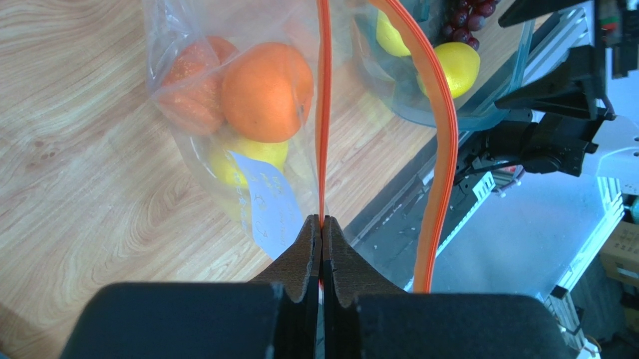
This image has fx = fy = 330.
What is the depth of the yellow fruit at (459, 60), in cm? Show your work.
Real span ≈ 5.9 cm
Edge pixels: (453, 42), (470, 88)
Apparent span = √((470 - 453)² + (88 - 42)²) = 49 px
Depth = focal length × real span / apparent span = 330 × 5.9 / 49 = 39.7 cm
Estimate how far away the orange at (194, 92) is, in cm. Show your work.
Real span ≈ 8.0 cm
Edge pixels: (187, 130), (204, 42)
Apparent span = √((204 - 187)² + (130 - 42)²) = 90 px
Depth = focal length × real span / apparent span = 330 × 8.0 / 90 = 29.3 cm
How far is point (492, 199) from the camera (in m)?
0.563
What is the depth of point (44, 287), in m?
0.282
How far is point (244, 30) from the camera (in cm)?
31.7
